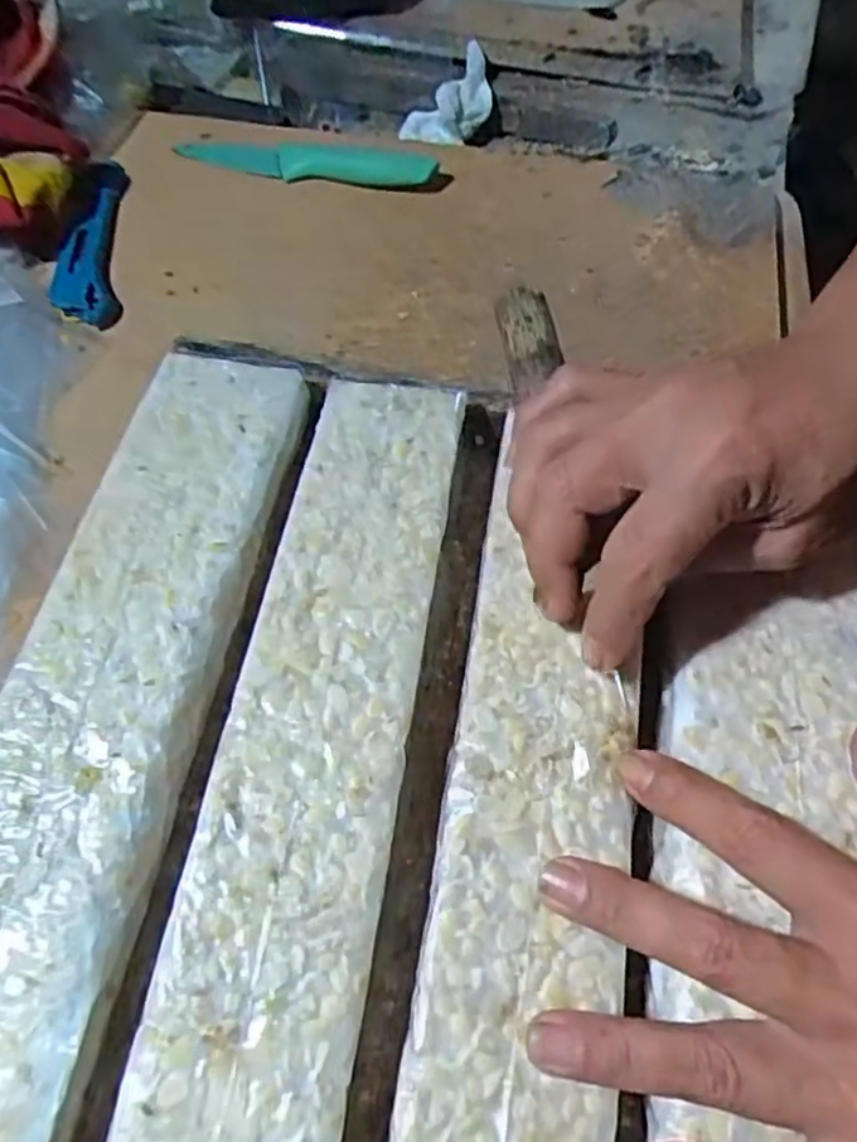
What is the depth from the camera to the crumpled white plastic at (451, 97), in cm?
53.1
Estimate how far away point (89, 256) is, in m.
0.440
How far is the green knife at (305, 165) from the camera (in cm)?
47.9
